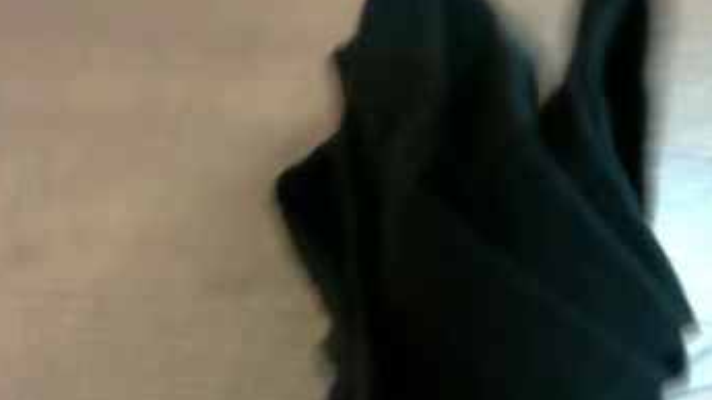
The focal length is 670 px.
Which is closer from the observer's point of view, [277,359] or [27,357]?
[277,359]

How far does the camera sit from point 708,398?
28.4 cm

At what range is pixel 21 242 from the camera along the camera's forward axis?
359 millimetres

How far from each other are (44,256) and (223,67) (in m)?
0.13

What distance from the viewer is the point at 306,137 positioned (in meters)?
0.33

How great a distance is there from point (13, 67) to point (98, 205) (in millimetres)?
83

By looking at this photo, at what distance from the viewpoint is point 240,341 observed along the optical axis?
332mm

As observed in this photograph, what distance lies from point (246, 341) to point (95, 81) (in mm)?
150

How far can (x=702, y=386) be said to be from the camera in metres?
0.28

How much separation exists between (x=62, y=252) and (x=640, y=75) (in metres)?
0.29

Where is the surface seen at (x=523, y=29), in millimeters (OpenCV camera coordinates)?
(79, -80, 315)

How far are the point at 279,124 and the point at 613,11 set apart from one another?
166 millimetres

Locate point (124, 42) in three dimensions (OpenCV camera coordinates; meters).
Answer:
(-0.112, -0.077, 0.355)

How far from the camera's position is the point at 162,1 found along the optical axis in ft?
1.16

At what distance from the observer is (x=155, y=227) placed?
0.34 metres

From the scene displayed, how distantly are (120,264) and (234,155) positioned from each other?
79mm

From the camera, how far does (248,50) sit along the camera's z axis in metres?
0.34

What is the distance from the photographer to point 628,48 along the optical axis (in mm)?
302

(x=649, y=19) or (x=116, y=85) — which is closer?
(x=649, y=19)

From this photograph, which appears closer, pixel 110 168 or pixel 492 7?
pixel 492 7

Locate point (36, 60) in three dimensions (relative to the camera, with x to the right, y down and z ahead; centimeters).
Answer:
(-15.8, -6.8, 36.4)
